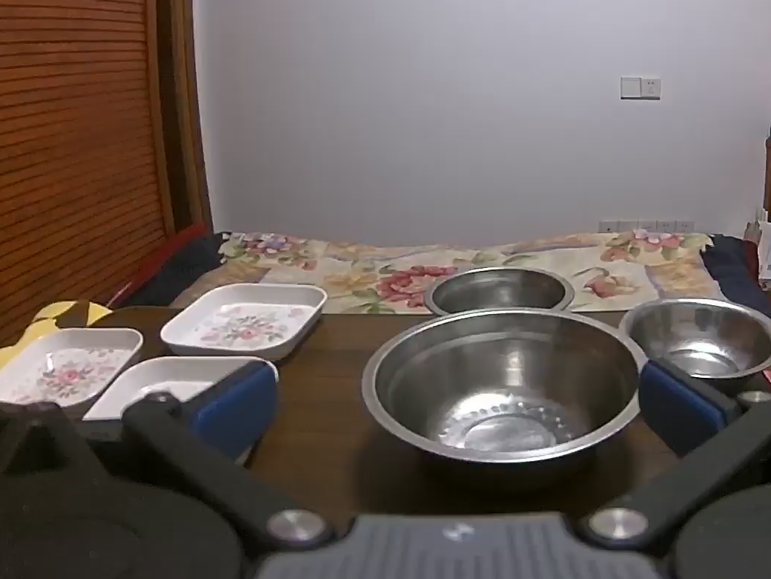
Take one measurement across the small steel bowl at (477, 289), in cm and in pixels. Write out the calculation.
True span: about 13.2 cm
Edges: (427, 292), (572, 286)
Span in pixels = sqrt((572 - 427)^2 + (292 - 286)^2) = 145 px
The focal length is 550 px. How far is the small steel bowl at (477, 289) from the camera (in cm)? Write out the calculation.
Distance from the camera = focal length * true span / span in pixels = 550 * 13.2 / 145 = 50.1 cm
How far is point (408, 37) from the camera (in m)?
2.194
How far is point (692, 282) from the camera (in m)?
1.263
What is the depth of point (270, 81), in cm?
230.8
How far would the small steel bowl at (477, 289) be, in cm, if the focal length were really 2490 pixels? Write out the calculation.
Distance from the camera = focal length * true span / span in pixels = 2490 * 13.2 / 145 = 226.7 cm
